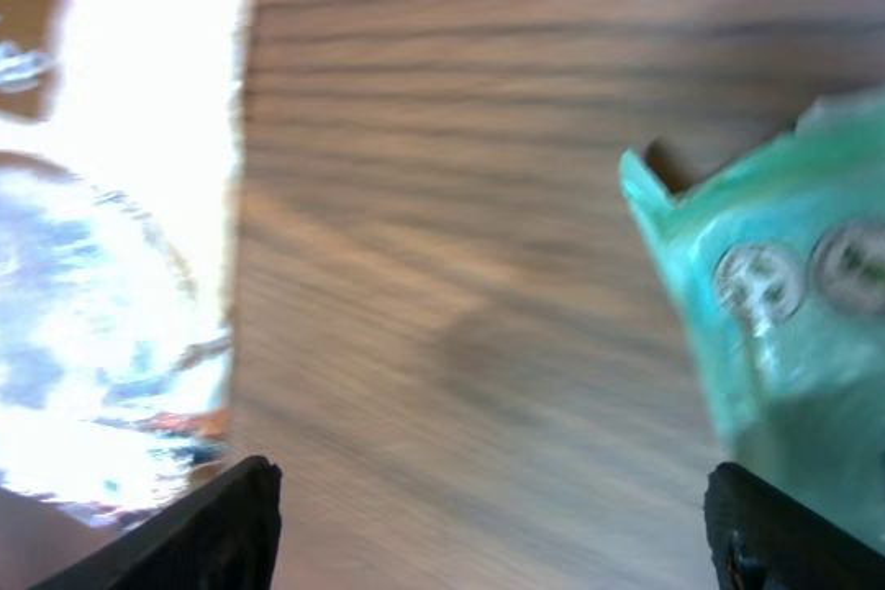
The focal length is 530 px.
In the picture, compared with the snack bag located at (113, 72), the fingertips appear lower.
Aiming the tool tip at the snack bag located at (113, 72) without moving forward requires 10 cm left and 7 cm up.
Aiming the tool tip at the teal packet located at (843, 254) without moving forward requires 6 cm right and 4 cm up.
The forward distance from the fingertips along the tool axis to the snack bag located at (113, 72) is 8 cm.
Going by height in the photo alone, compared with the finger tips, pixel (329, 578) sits lower.
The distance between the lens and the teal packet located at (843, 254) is 9 cm.
